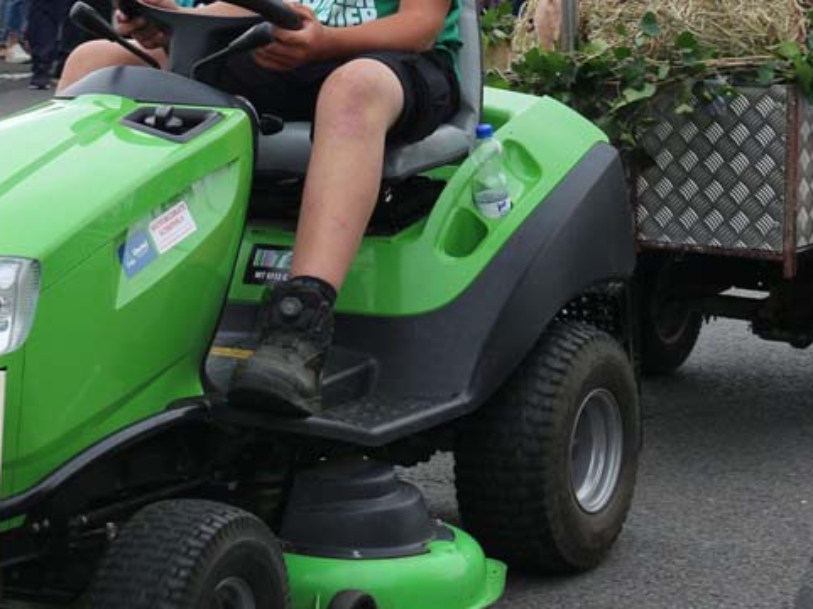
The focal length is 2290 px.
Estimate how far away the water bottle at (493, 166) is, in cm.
519.1
